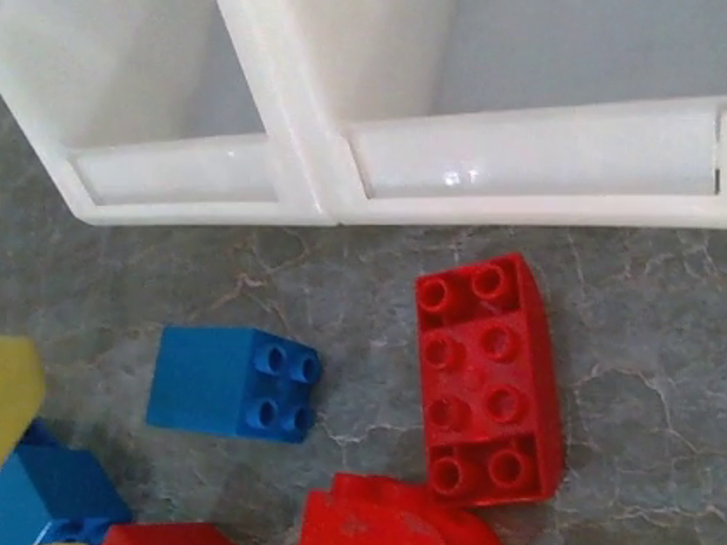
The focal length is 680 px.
Measuring in pixels up from the bottom edge of the photo, is the red lego at (376, 532) at a greater height than the blue lego at (227, 381)? -> No.
To approach the blue lego at (227, 381) from the side away from the red lego at (376, 532), do I come in from the right or left, in the camera view? -> Left.
If a tracker's offset is estimated x minus true x (rightward positive), and it put the estimate on the red lego at (376, 532) when the truth was the blue lego at (227, 381), is the offset negative or positive? -> Positive.
